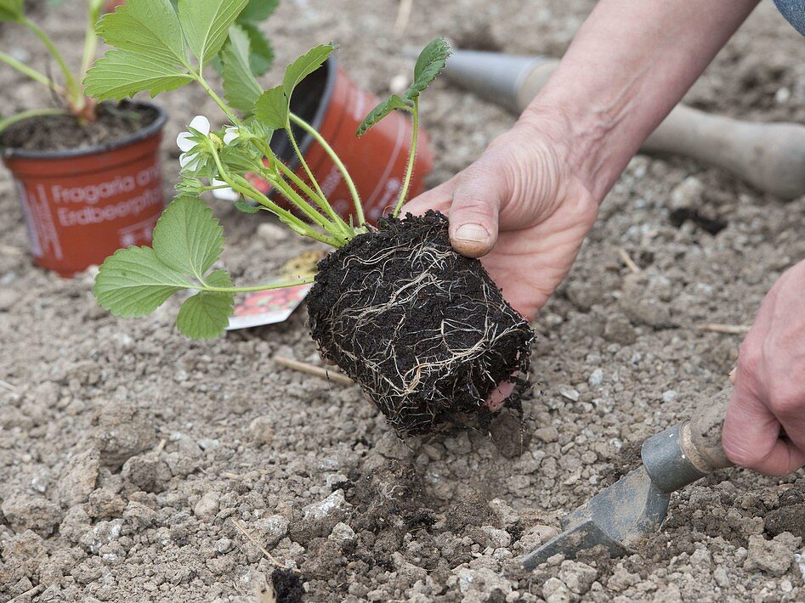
Along the viewing direction, how far away is the garden trowel located at (678, 132) in meters? Number only.
0.66
How much extra distance from the camera does the pot with printed text located at (354, 150) have compared with the clump of dirt located at (417, 324) in meters? Number only.
0.17
what is the distance from camera to the spot at pixel (715, 195) minus the distance to the spot at pixel (639, 508)
Answer in meters. Number only.
0.20
Estimate the true distance between the pot with printed text located at (354, 150) and the garden trowel located at (678, 132). Answer in meters. Number only.
0.16
For the plastic plant label tag and the spot at pixel (752, 397), which is farther from the camera?
plastic plant label tag
Tell me how far it is between the clump of dirt located at (417, 324) and the spot at pixel (639, 508). Answer in meters. Number only.
0.10
